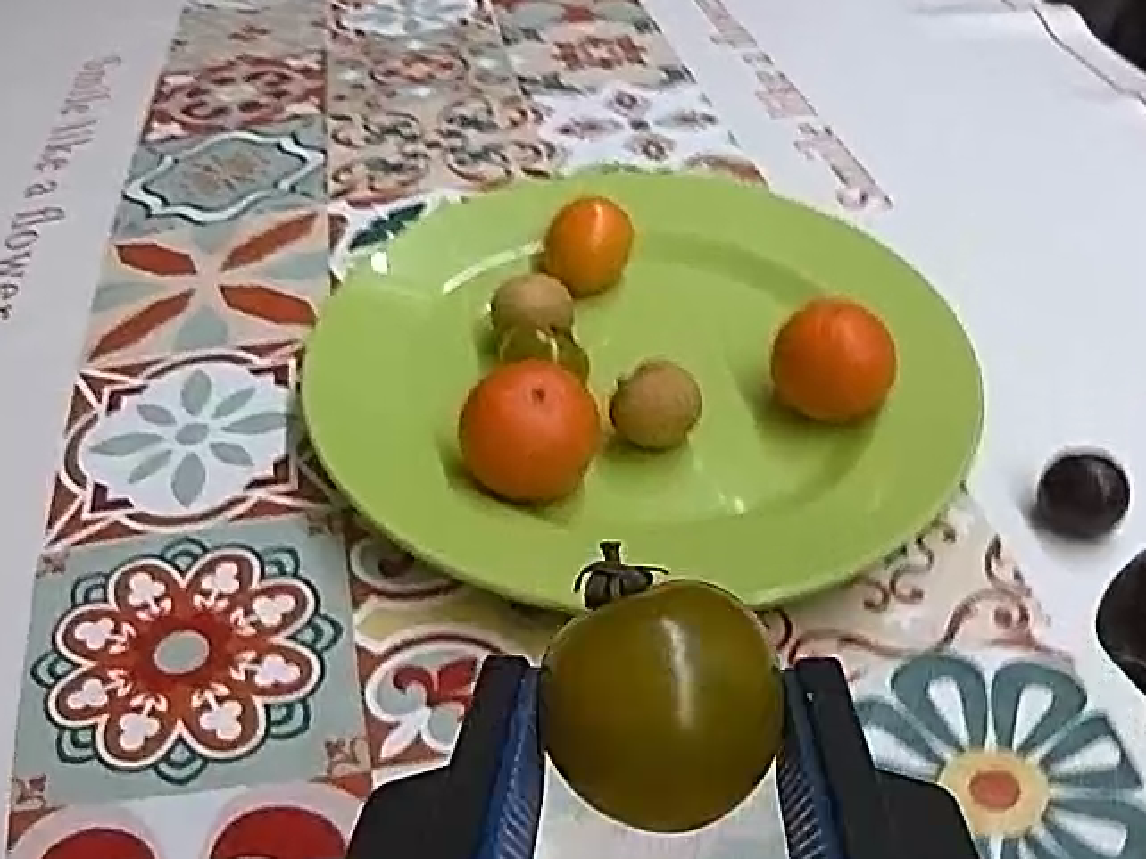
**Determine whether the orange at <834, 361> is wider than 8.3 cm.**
no

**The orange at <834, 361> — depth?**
~33.5 cm

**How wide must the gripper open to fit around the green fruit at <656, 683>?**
~2.7 cm

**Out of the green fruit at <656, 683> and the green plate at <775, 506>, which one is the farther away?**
the green plate

